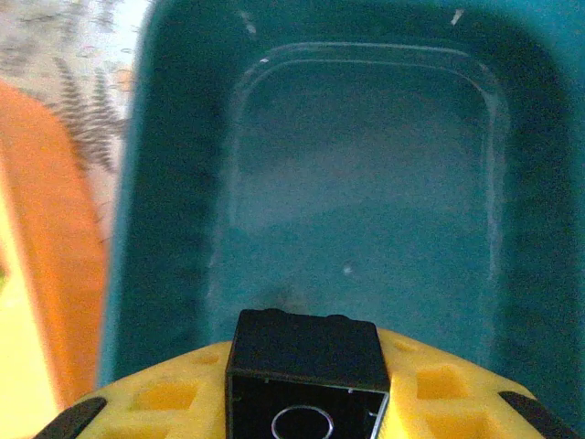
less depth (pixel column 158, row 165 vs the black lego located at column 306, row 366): The black lego located at column 306, row 366
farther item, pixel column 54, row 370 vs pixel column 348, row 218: Pixel column 348, row 218
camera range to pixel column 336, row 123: 17.6 centimetres
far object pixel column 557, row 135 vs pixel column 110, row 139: Pixel column 110, row 139
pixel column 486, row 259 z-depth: 16.5 centimetres
